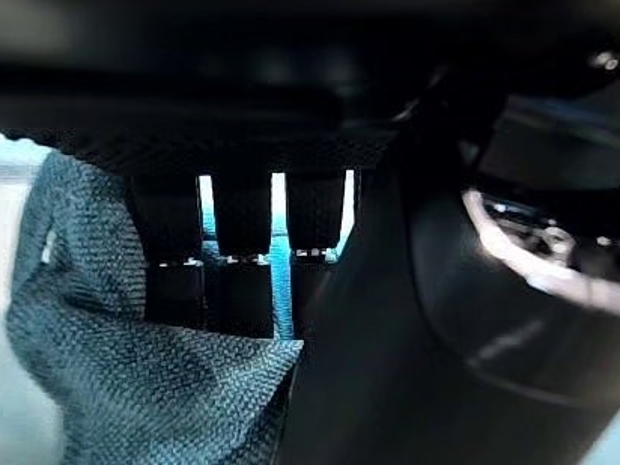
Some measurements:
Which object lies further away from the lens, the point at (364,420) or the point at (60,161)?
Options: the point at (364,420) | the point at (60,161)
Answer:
the point at (60,161)
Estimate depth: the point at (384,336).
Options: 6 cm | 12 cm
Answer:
6 cm
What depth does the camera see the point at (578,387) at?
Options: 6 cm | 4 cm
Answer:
6 cm
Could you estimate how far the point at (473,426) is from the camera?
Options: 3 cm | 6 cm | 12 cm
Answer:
6 cm
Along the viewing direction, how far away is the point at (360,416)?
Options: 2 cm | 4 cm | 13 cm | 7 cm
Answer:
7 cm
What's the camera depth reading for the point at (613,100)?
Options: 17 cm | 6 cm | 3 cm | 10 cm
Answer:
6 cm
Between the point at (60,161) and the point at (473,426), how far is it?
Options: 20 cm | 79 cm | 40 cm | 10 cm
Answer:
10 cm
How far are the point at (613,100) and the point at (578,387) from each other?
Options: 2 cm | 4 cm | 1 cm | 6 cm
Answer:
4 cm
